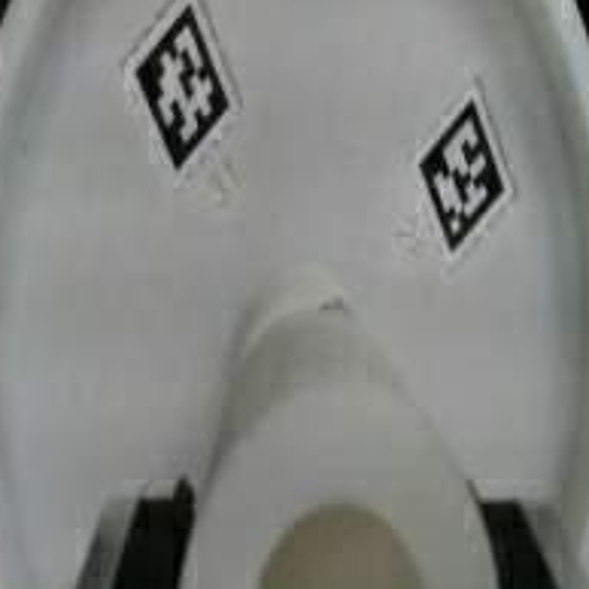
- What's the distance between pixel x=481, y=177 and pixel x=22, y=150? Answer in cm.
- I get 14 cm.
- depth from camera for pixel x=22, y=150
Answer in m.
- I'd say 0.14 m.
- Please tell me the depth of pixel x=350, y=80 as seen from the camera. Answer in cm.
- The depth is 15 cm.
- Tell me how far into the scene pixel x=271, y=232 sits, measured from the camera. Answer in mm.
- 152 mm.
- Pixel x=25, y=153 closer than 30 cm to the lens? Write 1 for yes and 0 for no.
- 1
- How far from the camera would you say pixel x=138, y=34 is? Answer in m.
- I'd say 0.14 m.
